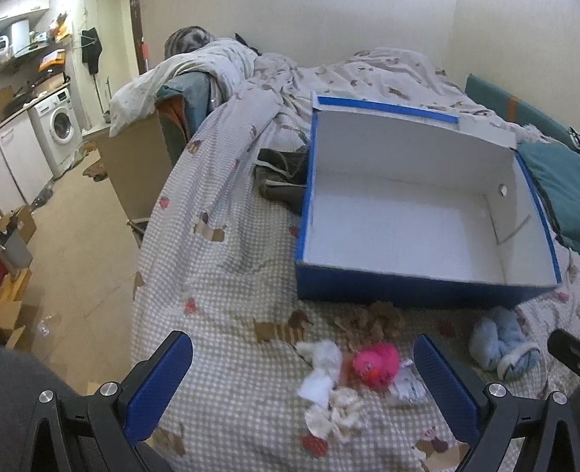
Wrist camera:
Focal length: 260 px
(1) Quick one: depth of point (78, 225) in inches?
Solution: 50.5 inches
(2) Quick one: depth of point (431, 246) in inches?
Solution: 13.9 inches
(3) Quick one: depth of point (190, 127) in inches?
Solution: 20.6 inches
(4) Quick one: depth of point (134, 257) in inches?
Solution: 42.5 inches
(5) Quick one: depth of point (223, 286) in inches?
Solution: 13.0 inches
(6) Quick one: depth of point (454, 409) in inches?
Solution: 2.4 inches
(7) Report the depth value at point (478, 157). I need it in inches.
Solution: 13.2 inches
